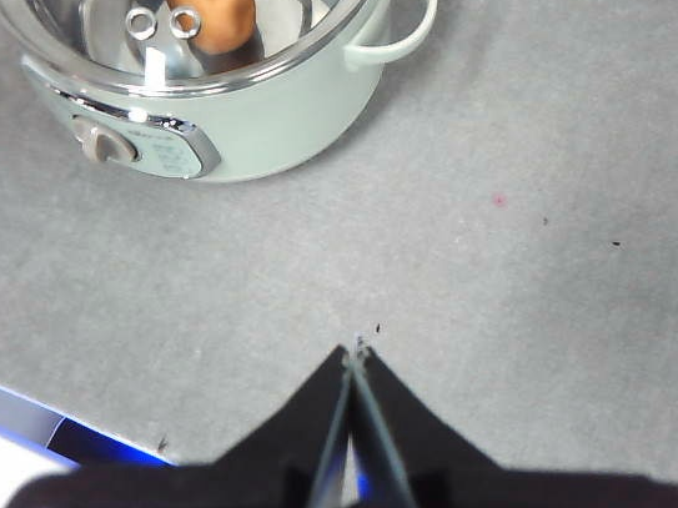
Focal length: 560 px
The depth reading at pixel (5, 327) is 0.400 m.
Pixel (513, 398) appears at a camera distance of 0.383 m.
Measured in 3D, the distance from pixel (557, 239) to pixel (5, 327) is 0.397 m.
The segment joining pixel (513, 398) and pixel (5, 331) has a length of 0.352 m.
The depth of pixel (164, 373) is 0.391 m.
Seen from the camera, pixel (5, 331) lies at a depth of 0.399 m.
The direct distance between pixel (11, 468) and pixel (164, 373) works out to 0.114 m.
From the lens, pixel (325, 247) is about 0.413 m away.
